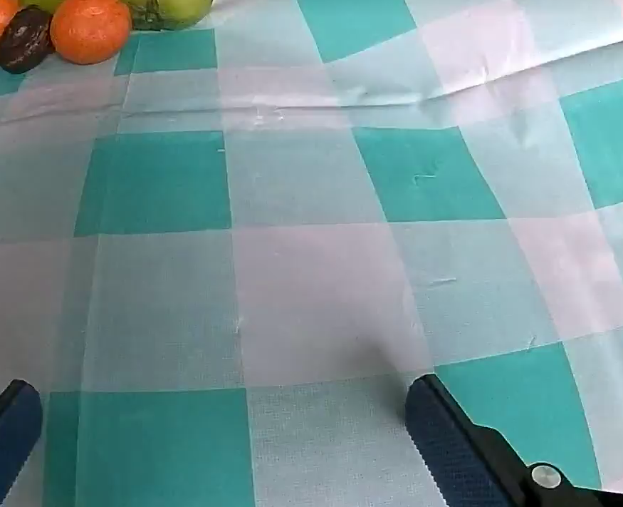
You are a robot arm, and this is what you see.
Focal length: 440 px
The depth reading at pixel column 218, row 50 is 22.6 cm.
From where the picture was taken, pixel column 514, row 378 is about 13.0 cm away.
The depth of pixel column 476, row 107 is 20.1 cm.
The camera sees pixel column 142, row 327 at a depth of 12.2 cm.
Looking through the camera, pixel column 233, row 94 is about 20.0 cm away.
